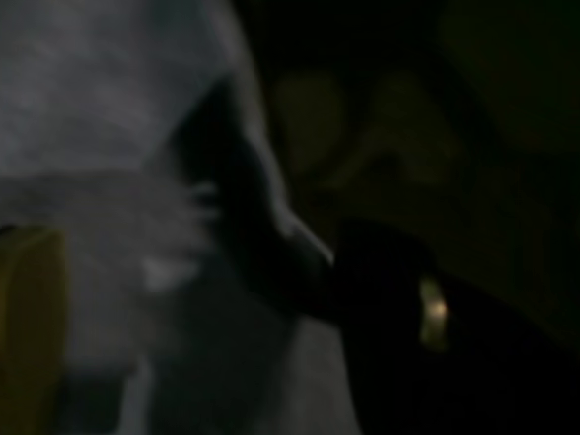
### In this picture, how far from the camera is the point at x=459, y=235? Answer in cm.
14.4

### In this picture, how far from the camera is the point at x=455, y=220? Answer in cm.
14.3

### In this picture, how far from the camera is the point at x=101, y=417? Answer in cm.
13.3

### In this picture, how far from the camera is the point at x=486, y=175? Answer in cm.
14.4

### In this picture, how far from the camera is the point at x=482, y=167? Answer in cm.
14.3

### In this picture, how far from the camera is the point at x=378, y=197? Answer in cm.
13.9

